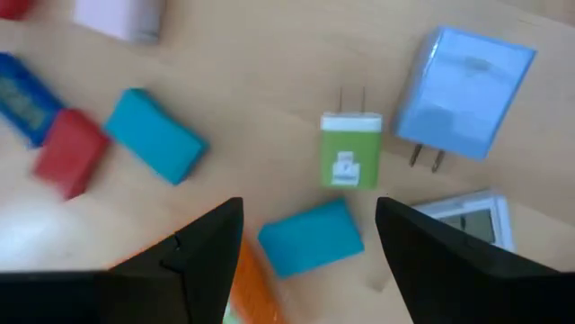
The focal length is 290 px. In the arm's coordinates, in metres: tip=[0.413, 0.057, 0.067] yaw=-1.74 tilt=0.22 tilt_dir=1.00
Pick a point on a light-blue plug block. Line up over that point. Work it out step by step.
Light-blue plug block: at (463, 90)
Going straight down, the gripper lands at: (325, 169)
Gap right in the image ≈ 0.065 m
Gap up in the image ≈ 0.042 m
Image right, in the arm's axes = (cos(yaw), sin(yaw)) = (cos(-1.74), sin(-1.74)) = (-0.168, -0.986)
Image up, in the arm's axes = (-sin(yaw), cos(yaw)) = (0.986, -0.168)
Move = gap right × image right + gap up × image up = 0.065 × (-0.168, -0.986) + 0.042 × (0.986, -0.168) = (0.030, -0.071) m
Goal = tip + move = (0.413, 0.057) + (0.030, -0.071) = (0.443, -0.014) m
Length of the move = √(0.030² + (-0.071)²) = 0.077 m
Already lined up (within 0.02 m)? 0.077 ≥ 0.02, so no
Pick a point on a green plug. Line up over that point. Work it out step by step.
Green plug: at (349, 148)
Going straight down, the gripper lands at: (325, 169)
Gap right in the image ≈ 0.013 m
Gap up in the image ≈ 0.012 m
Image right, in the arm's axes = (cos(yaw), sin(yaw)) = (cos(-1.74), sin(-1.74)) = (-0.168, -0.986)
Image up, in the arm's axes = (-sin(yaw), cos(yaw)) = (0.986, -0.168)
Move = gap right × image right + gap up × image up = 0.013 × (-0.168, -0.986) + 0.012 × (0.986, -0.168) = (0.010, -0.015) m
Goal = tip + move = (0.413, 0.057) + (0.010, -0.015) = (0.423, 0.042) m
Length of the move = √(0.010² + (-0.015)²) = 0.018 m
Already lined up (within 0.02 m)? 0.018 < 0.02, so yes
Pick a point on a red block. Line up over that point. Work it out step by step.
Red block: at (68, 154)
Going straight down, the gripper lands at: (325, 169)
Gap right in the image ≈ -0.183 m
Gap up in the image ≈ -0.005 m, ignoring height (the point only appears above the landing spot because of the viewpoint)
Image right, in the arm's axes = (cos(yaw), sin(yaw)) = (cos(-1.74), sin(-1.74)) = (-0.168, -0.986)
Image up, in the arm's axes = (-sin(yaw), cos(yaw)) = (0.986, -0.168)
Move = gap right × image right + gap up × image up = -0.183 × (-0.168, -0.986) + (-0.005) × (0.986, -0.168) = (0.026, 0.181) m
Goal = tip + move = (0.413, 0.057) + (0.026, 0.181) = (0.439, 0.238) m
Length of the move = √(0.026² + 0.181²) = 0.183 m
Already lined up (within 0.02 m)? 0.183 ≥ 0.02, so no
